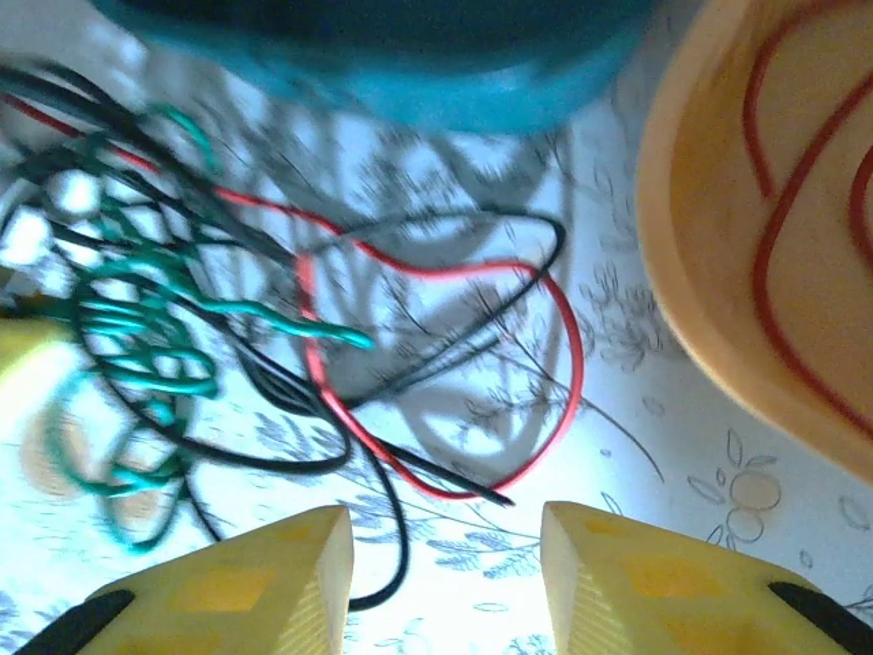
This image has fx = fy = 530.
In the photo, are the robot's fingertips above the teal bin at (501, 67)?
No.
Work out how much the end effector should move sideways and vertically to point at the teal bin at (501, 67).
Translate 1.2 centimetres right and 7.4 centimetres up.
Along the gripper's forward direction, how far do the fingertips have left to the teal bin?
Roughly 5.5 centimetres ahead of the tips.
